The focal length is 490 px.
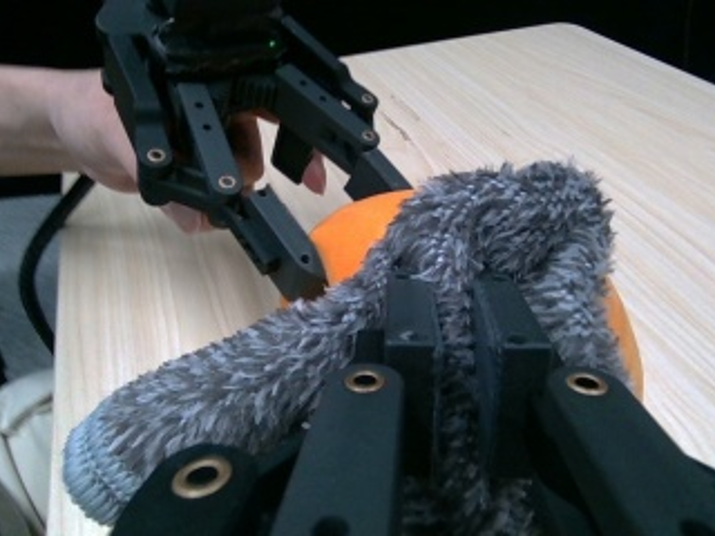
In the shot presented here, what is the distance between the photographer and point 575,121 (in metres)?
0.424

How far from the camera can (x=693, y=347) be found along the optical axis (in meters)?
0.237

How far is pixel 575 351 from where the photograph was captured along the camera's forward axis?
0.091 metres

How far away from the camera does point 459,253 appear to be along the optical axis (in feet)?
0.323

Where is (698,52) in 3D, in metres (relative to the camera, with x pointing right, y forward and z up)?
(0.949, 1.269, 0.602)

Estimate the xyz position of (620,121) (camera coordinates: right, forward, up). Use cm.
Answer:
(23.9, 42.2, 13.3)

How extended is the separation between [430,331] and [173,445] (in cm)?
4.5

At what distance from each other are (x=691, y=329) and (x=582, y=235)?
0.185 m

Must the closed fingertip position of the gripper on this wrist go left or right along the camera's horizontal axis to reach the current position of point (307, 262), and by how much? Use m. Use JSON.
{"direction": "left", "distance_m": 0.033}

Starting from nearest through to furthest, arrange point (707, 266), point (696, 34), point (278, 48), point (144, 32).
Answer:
point (144, 32)
point (278, 48)
point (707, 266)
point (696, 34)

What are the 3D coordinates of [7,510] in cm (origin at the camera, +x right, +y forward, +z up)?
(-19.5, 28.8, -13.6)

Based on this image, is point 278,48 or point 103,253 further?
point 103,253

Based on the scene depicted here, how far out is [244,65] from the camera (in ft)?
0.636

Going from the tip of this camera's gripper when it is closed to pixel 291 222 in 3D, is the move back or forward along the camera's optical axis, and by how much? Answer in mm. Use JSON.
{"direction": "forward", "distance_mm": 46}

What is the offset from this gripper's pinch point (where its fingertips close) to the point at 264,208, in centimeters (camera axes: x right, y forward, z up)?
(-4.7, 4.6, 2.5)

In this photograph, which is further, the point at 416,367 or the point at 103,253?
the point at 103,253

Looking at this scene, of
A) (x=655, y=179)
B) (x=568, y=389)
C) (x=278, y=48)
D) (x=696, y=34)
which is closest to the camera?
(x=568, y=389)

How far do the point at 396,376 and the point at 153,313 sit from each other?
237 millimetres

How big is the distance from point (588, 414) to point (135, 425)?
7.0 cm

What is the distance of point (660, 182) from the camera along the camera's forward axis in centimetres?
34.9

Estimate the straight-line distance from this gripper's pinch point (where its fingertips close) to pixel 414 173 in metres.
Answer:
0.271

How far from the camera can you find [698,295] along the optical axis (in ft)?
0.863

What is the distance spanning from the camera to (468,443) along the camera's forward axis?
0.084 metres

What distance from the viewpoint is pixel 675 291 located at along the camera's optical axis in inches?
10.47

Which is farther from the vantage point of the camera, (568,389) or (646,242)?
(646,242)

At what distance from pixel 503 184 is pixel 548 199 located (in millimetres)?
11

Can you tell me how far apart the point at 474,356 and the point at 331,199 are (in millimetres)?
273
